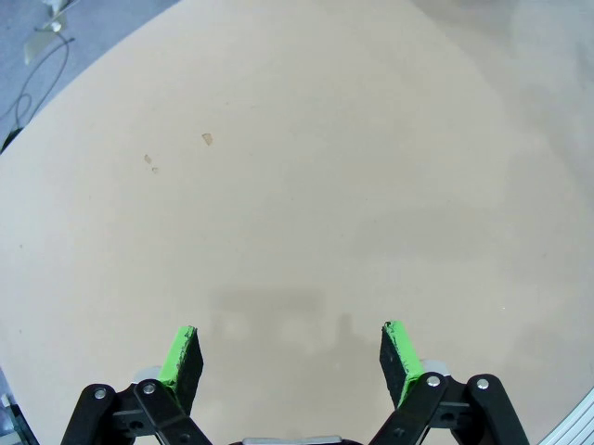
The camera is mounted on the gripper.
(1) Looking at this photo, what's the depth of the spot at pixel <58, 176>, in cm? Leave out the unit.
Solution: 29.0
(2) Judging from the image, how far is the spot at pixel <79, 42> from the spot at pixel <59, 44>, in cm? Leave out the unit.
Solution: 20.0
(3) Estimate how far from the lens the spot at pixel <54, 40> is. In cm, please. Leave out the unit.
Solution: 148.6
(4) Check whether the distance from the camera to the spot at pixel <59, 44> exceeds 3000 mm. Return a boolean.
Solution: False
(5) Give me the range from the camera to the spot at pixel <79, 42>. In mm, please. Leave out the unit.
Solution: 1440
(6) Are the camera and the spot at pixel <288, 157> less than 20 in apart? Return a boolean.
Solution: True
